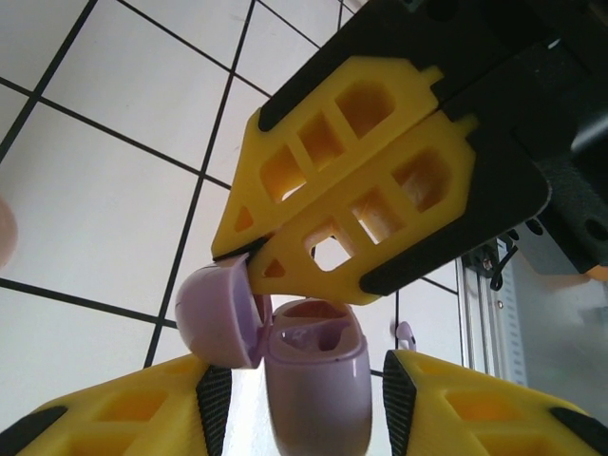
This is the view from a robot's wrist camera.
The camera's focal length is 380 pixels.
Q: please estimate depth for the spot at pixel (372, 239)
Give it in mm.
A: 85 mm or so.
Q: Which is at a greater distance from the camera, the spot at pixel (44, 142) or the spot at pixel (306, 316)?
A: The spot at pixel (44, 142), by depth.
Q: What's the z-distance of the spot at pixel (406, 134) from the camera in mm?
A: 75 mm from the camera.
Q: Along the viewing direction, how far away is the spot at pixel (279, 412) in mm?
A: The camera is 73 mm from the spot at pixel (279, 412).
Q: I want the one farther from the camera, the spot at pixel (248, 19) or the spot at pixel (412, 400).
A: That's the spot at pixel (248, 19).
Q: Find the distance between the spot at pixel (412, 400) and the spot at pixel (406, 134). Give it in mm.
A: Roughly 55 mm.
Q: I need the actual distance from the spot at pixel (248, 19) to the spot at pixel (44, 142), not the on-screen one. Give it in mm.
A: Straight line: 211 mm.
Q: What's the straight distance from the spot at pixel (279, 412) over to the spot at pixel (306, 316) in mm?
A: Estimated: 24 mm.
